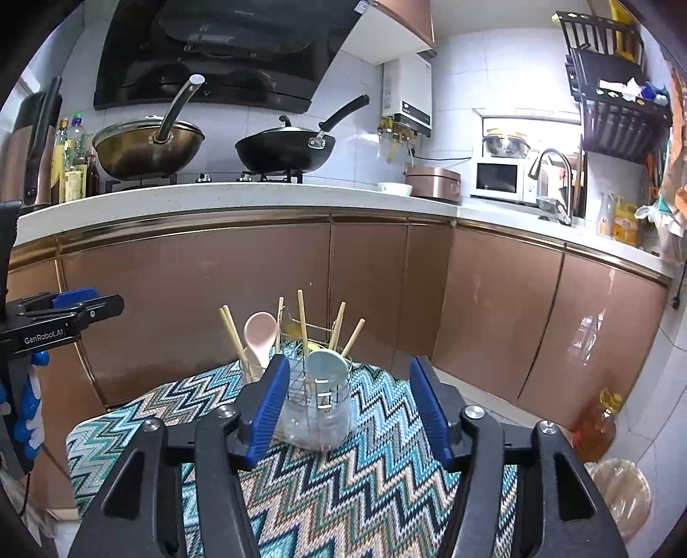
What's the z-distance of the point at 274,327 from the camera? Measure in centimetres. 33.8 centimetres
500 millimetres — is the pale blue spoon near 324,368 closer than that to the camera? yes
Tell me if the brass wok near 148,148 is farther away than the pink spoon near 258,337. yes
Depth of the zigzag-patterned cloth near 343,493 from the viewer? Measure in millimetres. 248 millimetres
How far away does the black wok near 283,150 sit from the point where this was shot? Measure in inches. 25.6 inches
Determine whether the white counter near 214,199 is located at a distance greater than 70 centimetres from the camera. no
